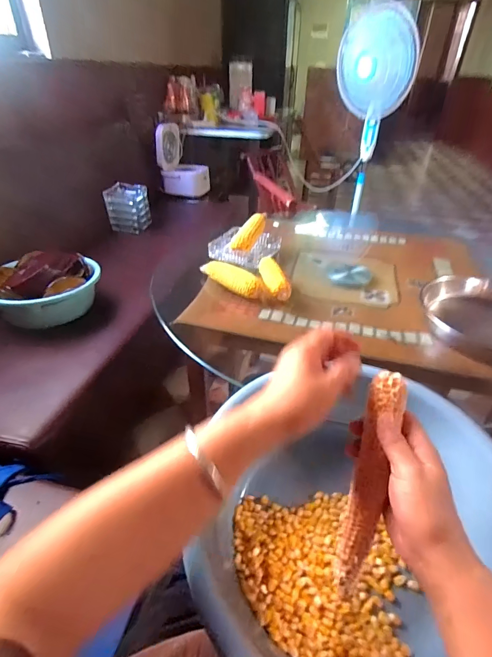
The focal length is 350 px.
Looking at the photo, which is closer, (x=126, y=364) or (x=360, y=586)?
(x=360, y=586)

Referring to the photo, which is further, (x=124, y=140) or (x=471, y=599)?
(x=124, y=140)

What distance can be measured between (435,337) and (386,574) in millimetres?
425

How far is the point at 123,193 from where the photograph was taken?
1.594m

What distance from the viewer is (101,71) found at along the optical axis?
5.292 feet

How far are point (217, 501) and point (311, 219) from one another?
7.335ft

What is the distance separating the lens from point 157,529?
26.6 cm

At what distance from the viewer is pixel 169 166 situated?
6.356ft

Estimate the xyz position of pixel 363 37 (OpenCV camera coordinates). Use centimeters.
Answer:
(58.4, -144.4, 174.5)

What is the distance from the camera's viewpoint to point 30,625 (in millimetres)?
233

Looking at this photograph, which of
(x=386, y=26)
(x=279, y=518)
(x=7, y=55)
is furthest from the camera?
(x=386, y=26)

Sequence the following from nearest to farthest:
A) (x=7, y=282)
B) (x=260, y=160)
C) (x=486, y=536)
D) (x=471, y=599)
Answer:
(x=471, y=599) < (x=486, y=536) < (x=7, y=282) < (x=260, y=160)

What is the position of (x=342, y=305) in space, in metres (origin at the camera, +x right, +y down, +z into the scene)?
(0.213, -0.050, 0.772)

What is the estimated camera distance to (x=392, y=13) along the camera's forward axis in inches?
63.87

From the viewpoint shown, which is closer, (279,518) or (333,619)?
(333,619)

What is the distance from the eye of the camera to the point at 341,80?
1.953 meters

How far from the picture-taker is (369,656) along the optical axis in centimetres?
35.2

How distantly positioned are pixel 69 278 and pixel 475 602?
106.1 cm

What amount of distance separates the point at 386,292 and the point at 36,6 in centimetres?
159.1

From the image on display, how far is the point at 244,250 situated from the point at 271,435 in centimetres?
63.3

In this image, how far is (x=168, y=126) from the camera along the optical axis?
5.923 feet

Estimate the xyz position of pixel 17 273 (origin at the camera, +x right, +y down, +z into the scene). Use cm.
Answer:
(-69.7, -16.7, 106.9)

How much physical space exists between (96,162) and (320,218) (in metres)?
1.331
